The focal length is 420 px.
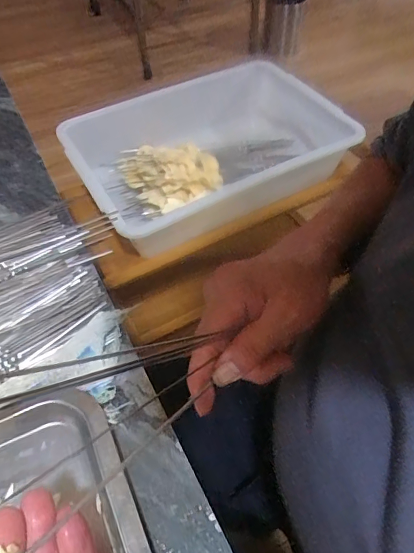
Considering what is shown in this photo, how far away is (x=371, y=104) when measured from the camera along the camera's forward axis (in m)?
1.960

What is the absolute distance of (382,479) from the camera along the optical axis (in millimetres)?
247

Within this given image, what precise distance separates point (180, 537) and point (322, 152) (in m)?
0.535

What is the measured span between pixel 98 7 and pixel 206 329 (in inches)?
101.80

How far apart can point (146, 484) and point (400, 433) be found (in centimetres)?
16.8

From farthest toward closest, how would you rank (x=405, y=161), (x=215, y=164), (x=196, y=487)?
(x=215, y=164)
(x=405, y=161)
(x=196, y=487)

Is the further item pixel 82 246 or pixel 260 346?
pixel 82 246

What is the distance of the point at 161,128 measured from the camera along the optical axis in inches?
28.78

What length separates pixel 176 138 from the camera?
745 mm

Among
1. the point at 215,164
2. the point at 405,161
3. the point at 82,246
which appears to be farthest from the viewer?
the point at 215,164

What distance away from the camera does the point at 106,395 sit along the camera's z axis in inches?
12.53

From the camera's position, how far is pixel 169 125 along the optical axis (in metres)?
0.736

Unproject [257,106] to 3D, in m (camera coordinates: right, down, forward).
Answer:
(0.092, -0.308, 0.762)

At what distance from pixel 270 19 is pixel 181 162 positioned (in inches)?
64.72

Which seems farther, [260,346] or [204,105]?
[204,105]

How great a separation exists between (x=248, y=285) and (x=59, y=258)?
0.656 feet

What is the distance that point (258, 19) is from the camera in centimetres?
189.9

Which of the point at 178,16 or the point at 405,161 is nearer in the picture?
the point at 405,161

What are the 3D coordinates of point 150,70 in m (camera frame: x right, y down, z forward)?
(-0.265, -0.975, 1.987)

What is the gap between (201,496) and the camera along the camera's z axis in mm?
281

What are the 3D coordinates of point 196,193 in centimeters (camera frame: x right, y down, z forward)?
(-1.6, -12.7, 64.2)

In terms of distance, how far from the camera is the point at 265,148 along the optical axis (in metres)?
0.732

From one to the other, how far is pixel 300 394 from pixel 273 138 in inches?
21.55
